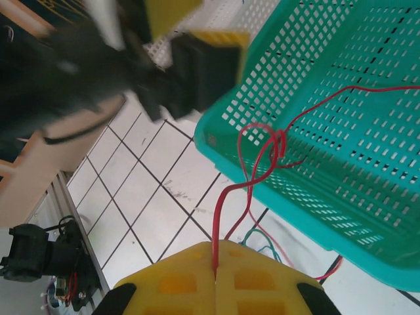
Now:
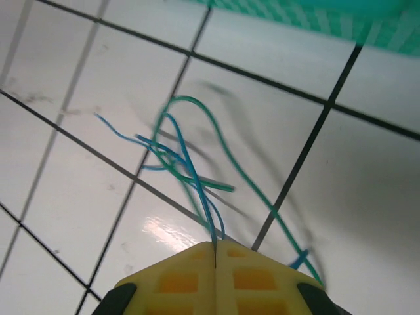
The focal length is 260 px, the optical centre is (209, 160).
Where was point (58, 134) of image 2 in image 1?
[189, 219]
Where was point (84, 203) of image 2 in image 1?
hidden
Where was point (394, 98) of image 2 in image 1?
hidden
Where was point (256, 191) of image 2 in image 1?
hidden
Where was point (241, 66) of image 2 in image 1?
hidden
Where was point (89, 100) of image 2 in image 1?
[211, 206]
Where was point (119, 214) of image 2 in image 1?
hidden
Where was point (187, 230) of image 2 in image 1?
hidden
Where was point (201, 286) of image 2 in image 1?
on the gripper
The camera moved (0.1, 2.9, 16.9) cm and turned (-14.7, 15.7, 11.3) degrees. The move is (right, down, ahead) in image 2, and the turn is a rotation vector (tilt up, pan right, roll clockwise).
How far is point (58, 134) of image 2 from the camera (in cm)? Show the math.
In image 1: (189, 219)
Lens distortion: small
With the camera's turn undone = (189, 219) rotated by (14.7, -15.7, -11.3) degrees = (122, 163)
Shift in x = 122 - 58 = 64 px
Pixels from centre = 122 - 209 = -87 px
Depth = (focal length * move right - pixels from centre * move ahead) / shift = (260 * 0.1 - (-87) * 16.9) / 64 = (26 - (-1470.3)) / 64 = 1496.3 / 64 = 23.4 cm
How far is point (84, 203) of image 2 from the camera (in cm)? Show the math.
In image 1: hidden, so can't triangulate
Estimated depth ~ 21.4 cm
